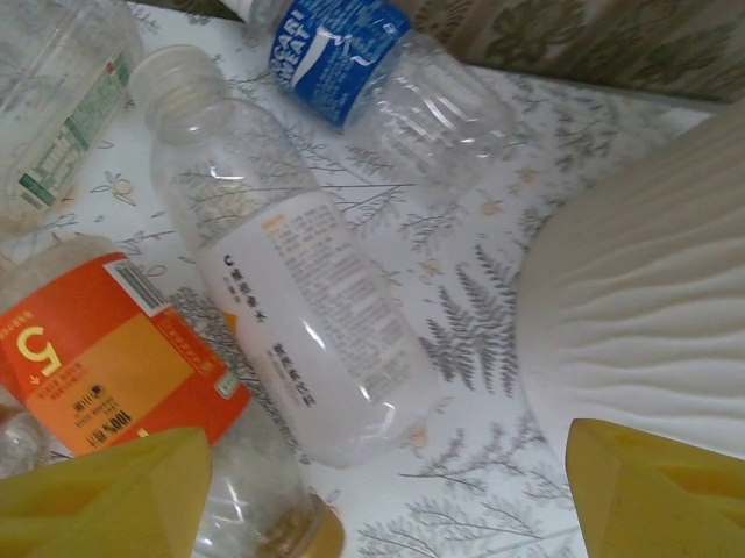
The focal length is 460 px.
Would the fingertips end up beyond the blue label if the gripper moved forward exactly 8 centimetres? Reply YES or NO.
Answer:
NO
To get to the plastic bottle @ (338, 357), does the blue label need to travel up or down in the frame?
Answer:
down
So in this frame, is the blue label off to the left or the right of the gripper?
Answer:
left
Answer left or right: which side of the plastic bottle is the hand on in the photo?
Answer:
right
